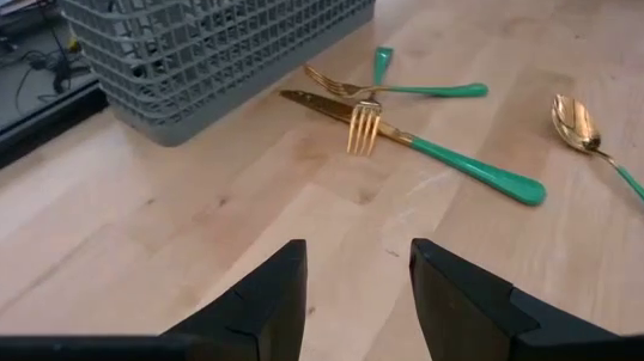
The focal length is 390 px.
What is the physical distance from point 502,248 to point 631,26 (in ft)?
1.255

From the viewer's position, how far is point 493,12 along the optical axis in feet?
1.548

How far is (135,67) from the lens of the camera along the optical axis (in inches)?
10.47

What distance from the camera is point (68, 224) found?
25.3cm

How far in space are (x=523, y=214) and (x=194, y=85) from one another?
251 millimetres

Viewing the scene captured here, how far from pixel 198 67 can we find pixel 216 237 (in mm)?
132

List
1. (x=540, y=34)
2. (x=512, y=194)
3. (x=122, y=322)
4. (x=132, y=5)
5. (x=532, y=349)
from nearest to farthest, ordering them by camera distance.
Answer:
(x=532, y=349) → (x=122, y=322) → (x=132, y=5) → (x=512, y=194) → (x=540, y=34)

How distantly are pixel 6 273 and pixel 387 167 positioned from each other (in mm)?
251

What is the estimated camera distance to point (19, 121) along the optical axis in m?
0.303

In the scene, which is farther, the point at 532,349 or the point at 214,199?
the point at 214,199

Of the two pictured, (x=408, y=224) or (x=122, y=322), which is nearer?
(x=122, y=322)

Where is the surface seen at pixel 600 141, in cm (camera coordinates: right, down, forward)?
(21.2, -3.0, 29.4)

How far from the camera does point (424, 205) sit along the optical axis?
261 millimetres

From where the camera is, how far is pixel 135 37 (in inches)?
9.61

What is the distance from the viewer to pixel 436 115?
1.086ft

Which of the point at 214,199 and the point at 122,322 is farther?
the point at 214,199

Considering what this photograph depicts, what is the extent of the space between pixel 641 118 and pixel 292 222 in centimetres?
30.6

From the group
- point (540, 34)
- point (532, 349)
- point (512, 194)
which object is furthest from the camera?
point (540, 34)

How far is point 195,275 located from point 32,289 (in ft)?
0.302

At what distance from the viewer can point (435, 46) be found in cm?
41.5

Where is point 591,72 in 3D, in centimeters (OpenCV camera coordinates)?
(26.0, -10.4, 37.4)

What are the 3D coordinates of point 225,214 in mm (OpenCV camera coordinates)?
(-64, 23, 257)

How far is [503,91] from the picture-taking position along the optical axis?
1.162 ft
